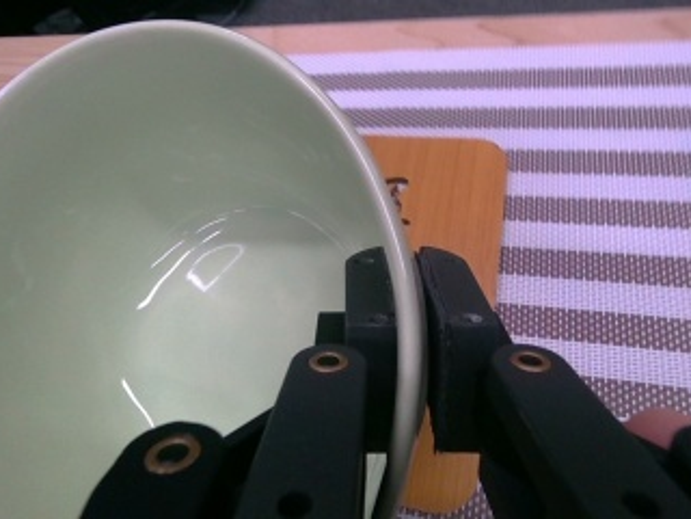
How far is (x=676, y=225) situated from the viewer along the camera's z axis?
163 mm

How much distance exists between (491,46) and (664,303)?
0.14m

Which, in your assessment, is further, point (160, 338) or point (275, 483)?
point (160, 338)

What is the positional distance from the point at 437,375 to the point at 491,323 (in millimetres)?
12

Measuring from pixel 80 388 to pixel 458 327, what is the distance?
0.493 ft

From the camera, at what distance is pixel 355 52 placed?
23.7cm

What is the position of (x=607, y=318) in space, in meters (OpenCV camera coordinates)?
(0.089, 0.020, 0.155)

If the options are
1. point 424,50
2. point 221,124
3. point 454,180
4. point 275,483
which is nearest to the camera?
point 275,483

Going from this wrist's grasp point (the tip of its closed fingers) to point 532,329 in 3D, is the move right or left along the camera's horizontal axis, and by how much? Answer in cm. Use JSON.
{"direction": "right", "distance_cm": 5.1}

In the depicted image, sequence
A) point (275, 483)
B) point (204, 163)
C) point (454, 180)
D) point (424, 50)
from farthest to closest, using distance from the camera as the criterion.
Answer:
point (424, 50), point (454, 180), point (204, 163), point (275, 483)

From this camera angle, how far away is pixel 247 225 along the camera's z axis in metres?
0.17

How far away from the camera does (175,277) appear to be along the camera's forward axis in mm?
178

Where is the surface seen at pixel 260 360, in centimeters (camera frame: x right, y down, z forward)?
(-2.9, 3.5, 16.4)

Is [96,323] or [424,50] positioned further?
[424,50]

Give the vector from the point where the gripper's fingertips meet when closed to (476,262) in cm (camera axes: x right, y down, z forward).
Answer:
(3.5, -0.5, 5.9)

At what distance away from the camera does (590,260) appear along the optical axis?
165 mm

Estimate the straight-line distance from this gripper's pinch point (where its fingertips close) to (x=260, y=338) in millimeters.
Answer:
72

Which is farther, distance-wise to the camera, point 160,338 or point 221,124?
point 160,338

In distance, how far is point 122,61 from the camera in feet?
0.40

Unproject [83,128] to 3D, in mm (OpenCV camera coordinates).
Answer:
(-80, -40, 145)

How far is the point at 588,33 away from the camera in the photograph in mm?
209

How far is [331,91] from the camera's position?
9.01 inches

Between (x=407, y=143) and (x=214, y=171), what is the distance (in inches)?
3.25

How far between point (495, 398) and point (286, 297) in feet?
0.35

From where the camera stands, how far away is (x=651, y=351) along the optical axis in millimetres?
148

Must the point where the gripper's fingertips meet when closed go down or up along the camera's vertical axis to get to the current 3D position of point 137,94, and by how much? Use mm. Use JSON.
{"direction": "up", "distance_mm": 54}

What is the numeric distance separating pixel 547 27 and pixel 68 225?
0.22m
